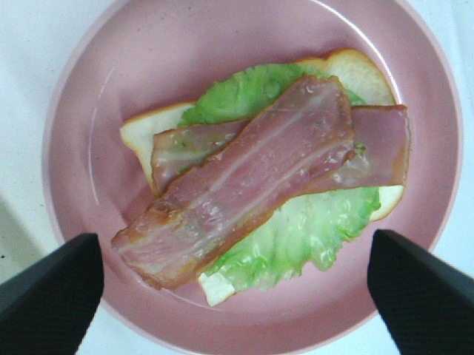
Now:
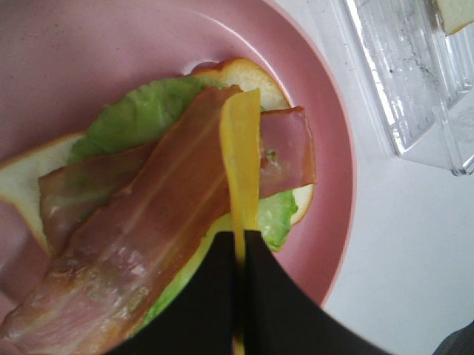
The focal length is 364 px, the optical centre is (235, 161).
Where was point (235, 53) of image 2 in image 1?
[348, 43]
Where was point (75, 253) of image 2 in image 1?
[170, 197]
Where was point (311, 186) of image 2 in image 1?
[401, 188]
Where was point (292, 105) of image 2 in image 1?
[399, 102]
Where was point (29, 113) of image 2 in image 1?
[158, 80]
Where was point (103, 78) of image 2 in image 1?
[220, 56]
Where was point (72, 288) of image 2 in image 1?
[164, 224]
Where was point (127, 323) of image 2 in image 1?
[201, 262]
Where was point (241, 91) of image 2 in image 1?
[339, 82]
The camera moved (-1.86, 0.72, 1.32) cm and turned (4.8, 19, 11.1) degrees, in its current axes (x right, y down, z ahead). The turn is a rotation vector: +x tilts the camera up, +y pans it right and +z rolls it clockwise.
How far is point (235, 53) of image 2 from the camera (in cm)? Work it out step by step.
Match in image 1: (348, 43)
Lens distortion: small
Without the rotation = (348, 43) rotated by (-4.8, -19, -11.1) degrees = (203, 72)
Disparity in x = 203 − 235 = -32 px
Pixels from centre = 203 − 235 = -32 px
Depth = (focal length × move right − pixels from centre × move ahead) ÷ disparity = (364 × (-1.86) − (-32) × 1.32) ÷ (-32) = (-677.04 − (-42.24)) ÷ (-32) = -634.8 ÷ (-32) = 19.8 cm
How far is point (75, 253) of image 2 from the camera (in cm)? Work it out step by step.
Match in image 1: (170, 197)
Lens distortion: small
Without the rotation = (170, 197) rotated by (-4.8, -19, -11.1) degrees = (44, 261)
Disparity in x = 44 − 75 = -31 px
Pixels from centre = 44 − 235 = -191 px
Depth = (focal length × move right − pixels from centre × move ahead) ÷ disparity = (364 × (-1.86) − (-191) × 1.32) ÷ (-31) = (-677.04 − (-252.12)) ÷ (-31) = -424.92 ÷ (-31) = 13.7 cm
